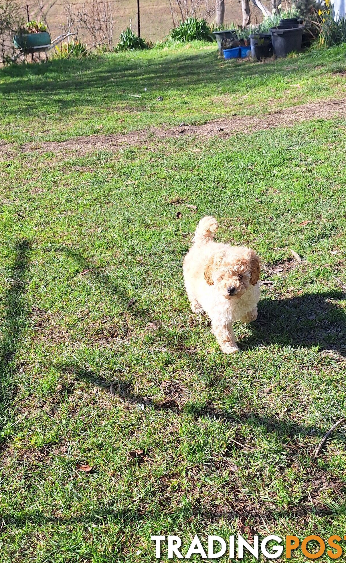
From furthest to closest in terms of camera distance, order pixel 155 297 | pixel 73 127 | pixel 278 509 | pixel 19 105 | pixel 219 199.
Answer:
pixel 19 105 > pixel 73 127 > pixel 219 199 > pixel 155 297 > pixel 278 509

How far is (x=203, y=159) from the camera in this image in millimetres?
6764

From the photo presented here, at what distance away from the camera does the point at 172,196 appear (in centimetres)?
574

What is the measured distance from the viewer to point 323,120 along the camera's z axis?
7349 millimetres

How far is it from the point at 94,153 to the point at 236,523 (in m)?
6.36

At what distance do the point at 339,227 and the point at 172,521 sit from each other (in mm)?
3237

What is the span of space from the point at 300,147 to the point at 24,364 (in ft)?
16.1

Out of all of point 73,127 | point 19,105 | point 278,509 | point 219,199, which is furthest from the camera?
point 19,105

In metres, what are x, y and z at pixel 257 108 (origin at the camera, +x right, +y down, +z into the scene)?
(1.57, -3.21, 8.76)

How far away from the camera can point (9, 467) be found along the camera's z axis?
105 inches

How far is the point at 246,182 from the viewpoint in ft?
19.1

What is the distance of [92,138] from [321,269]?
557 cm

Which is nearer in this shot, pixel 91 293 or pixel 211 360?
pixel 211 360

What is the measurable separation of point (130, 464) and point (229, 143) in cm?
566

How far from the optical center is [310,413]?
2795 millimetres

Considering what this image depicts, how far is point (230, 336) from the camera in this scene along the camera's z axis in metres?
3.23

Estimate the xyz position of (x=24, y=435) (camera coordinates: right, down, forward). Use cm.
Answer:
(-88, 92, 285)

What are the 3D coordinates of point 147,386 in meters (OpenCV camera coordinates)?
(-0.17, 0.69, 3.12)

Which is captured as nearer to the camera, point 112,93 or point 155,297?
point 155,297

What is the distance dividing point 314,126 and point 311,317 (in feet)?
15.1

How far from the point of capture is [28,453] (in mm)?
2749

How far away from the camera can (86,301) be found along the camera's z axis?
401cm

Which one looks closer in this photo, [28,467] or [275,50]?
[28,467]
